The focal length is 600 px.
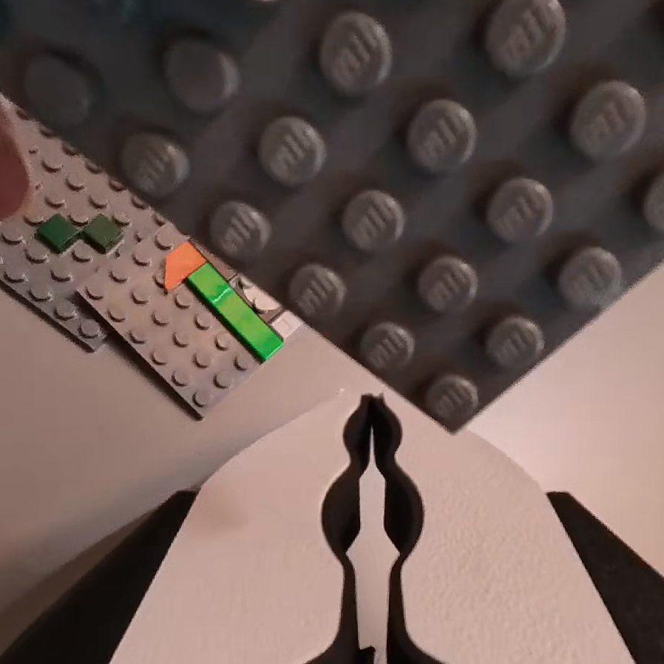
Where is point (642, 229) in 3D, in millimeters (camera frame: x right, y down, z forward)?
(24, -7, 46)

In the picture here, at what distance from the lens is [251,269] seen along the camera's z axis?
0.055 m

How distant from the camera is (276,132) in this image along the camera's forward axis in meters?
0.048

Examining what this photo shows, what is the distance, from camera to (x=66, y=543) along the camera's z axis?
0.153 m

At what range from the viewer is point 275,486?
0.311ft

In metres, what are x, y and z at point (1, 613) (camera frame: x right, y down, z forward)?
(-0.080, 0.070, 0.143)

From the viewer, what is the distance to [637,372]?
0.701 feet

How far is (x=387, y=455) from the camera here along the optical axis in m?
0.111

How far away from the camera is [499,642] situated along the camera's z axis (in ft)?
0.211

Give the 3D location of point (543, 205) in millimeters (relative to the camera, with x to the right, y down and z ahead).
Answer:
(16, -9, 46)

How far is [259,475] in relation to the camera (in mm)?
98

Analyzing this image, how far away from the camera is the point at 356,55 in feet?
0.147
